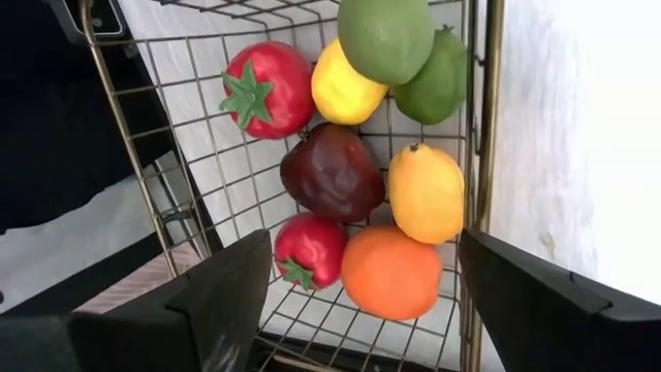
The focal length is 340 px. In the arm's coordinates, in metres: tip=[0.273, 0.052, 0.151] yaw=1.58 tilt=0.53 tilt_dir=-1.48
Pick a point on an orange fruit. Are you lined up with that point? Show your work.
Orange fruit: at (390, 264)
Spot straight below the gripper: (464, 139)
Gap right in the image ≈ -0.027 m
Gap up in the image ≈ -0.079 m
Image right, in the arm's axes = (cos(yaw), sin(yaw)) = (cos(1.58), sin(1.58)) = (-0.009, 1.000)
Image up, in the arm's axes = (-sin(yaw), cos(yaw)) = (-1.000, -0.009)
Move = gap right × image right + gap up × image up = -0.027 × (-0.009, 1.000) + (-0.079) × (-1.000, -0.009) = (0.079, -0.026) m
Target = tip + move = (0.273, 0.052) + (0.079, -0.026) = (0.352, 0.026) m
Length of the move = √(0.079² + (-0.026)²) = 0.083 m
Lined up (within 0.02 m)? 0.083 ≥ 0.02, so no
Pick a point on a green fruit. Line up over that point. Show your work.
Green fruit: at (384, 26)
Spot straight below the gripper: (464, 139)
Gap right in the image ≈ -0.032 m
Gap up in the image ≈ 0.070 m
Image right, in the arm's axes = (cos(yaw), sin(yaw)) = (cos(1.58), sin(1.58)) = (-0.009, 1.000)
Image up, in the arm's axes = (-sin(yaw), cos(yaw)) = (-1.000, -0.009)
Move = gap right × image right + gap up × image up = -0.032 × (-0.009, 1.000) + 0.070 × (-1.000, -0.009) = (-0.070, -0.033) m
Target = tip + move = (0.273, 0.052) + (-0.070, -0.033) = (0.203, 0.019) m
Length of the move = √((-0.070)² + (-0.033)²) = 0.077 m
Lined up already (within 0.02 m)? 0.077 ≥ 0.02, so no
